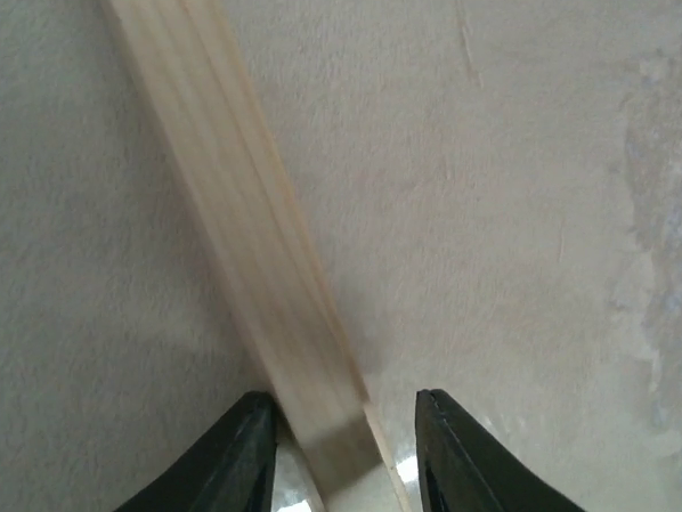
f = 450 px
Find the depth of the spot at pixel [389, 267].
0.110m.
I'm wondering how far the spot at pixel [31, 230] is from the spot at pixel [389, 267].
0.075m.
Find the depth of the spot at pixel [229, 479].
0.064m.
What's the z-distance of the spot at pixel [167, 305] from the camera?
0.089m.
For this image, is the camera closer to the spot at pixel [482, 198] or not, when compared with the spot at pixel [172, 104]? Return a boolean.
False
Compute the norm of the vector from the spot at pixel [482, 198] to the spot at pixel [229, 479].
0.093m.
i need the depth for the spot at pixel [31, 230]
0.080m.
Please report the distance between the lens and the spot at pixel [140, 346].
0.088m.
